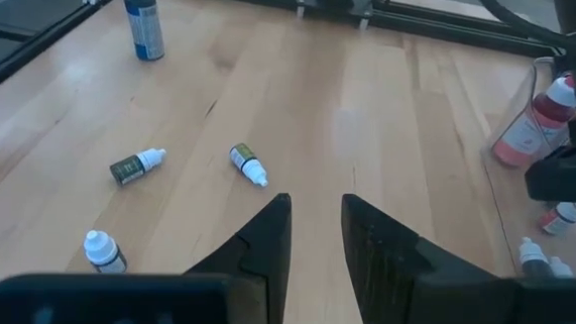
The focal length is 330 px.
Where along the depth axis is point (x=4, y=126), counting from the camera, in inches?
12.1 inches from the camera.
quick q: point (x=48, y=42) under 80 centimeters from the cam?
Yes.
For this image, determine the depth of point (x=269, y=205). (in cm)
It's roughly 9.6 centimeters from the lens.
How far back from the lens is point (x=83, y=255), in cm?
About 23.5 centimeters from the camera.
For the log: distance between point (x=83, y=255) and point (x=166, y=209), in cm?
Approximately 6.7 centimeters.
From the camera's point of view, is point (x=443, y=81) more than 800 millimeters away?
No.
